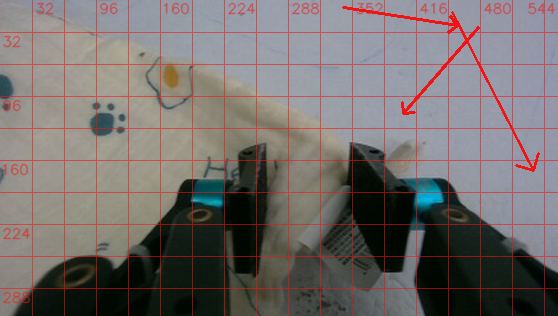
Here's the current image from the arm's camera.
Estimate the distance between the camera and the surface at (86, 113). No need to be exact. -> 114 mm.
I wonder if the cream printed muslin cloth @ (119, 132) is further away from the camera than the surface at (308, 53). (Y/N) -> N.
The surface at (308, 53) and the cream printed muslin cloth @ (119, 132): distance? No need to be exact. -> 93 mm.
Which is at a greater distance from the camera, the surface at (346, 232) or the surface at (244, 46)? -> The surface at (244, 46).
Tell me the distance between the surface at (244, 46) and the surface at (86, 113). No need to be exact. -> 77 mm.
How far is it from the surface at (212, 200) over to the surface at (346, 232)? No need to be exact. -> 41 mm.
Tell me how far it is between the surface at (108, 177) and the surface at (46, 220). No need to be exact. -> 34 mm.
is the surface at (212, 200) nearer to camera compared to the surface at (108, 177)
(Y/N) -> Y.
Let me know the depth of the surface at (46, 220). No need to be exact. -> 107 mm.
